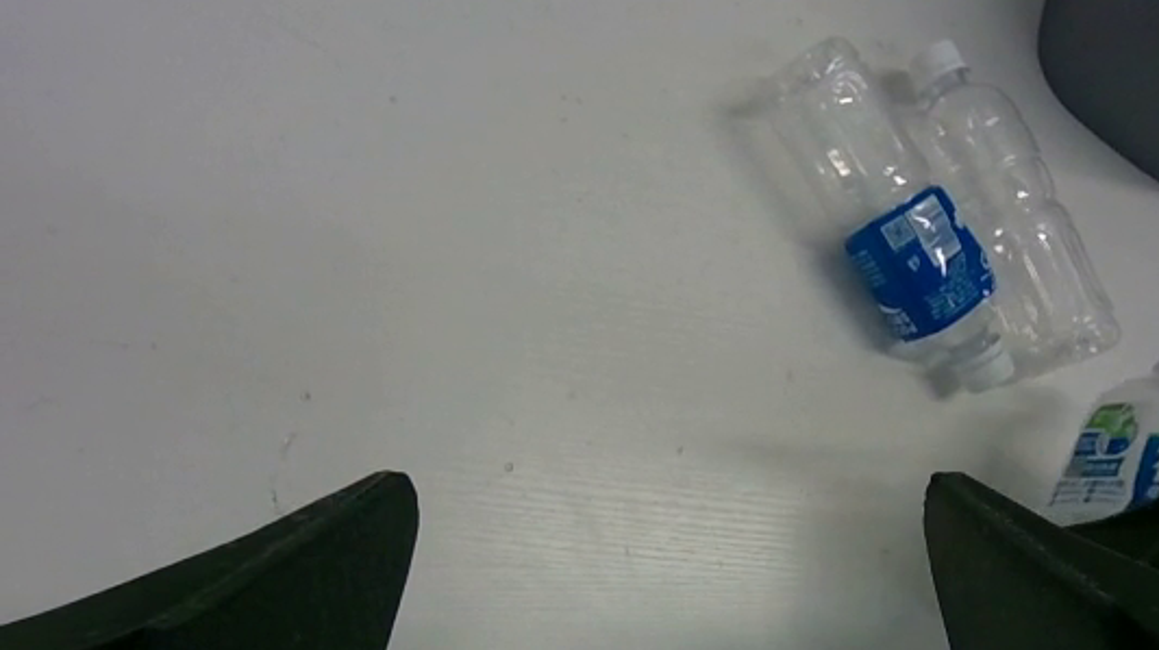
1. Starting from the middle of the photo, should the arm slide right or left to touch the gripped bottle seen at (x=1127, y=453)?
Right
2. If tape were laid horizontally from the left edge of the picture, which would it reach only using more tape, the blue-labelled bottle seen at (x=916, y=275) or the gripped bottle seen at (x=1127, y=453)?
The gripped bottle
3. If one sentence says the blue-labelled bottle seen at (x=916, y=275) is not left of centre and another says the blue-labelled bottle seen at (x=916, y=275) is not right of centre, which sentence is correct, the first or the second?
The first
